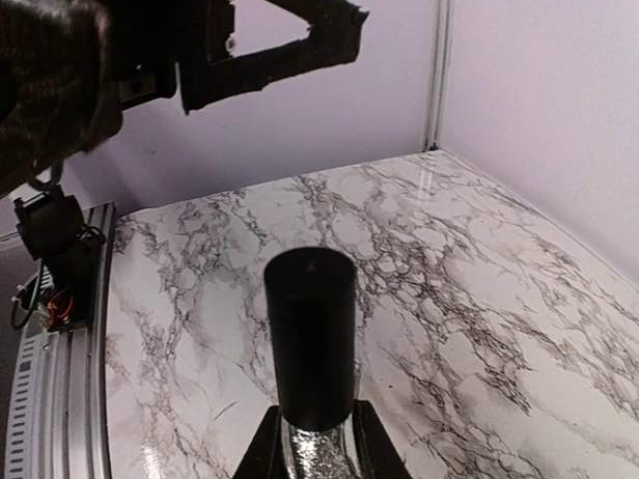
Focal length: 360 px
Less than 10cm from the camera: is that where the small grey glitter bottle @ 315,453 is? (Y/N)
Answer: Y.
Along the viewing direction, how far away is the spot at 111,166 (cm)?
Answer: 57.1cm.
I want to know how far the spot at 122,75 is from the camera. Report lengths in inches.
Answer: 4.6in.
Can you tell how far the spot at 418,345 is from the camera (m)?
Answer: 0.359m.
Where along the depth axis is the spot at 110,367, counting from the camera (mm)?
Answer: 328mm.
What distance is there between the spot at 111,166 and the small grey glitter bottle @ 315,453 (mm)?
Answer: 656mm.
